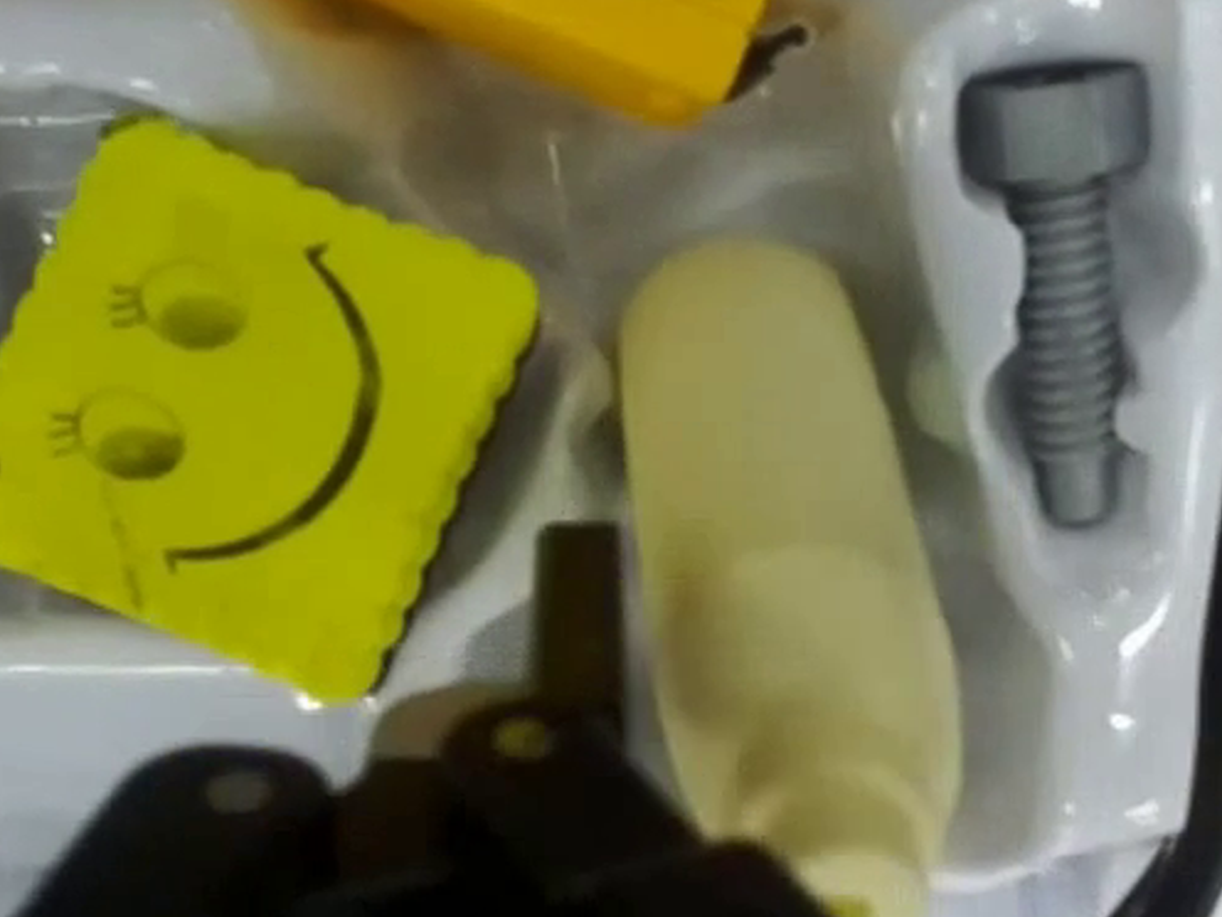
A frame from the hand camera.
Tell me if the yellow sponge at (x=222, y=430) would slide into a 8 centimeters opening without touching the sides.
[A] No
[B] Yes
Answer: [B]
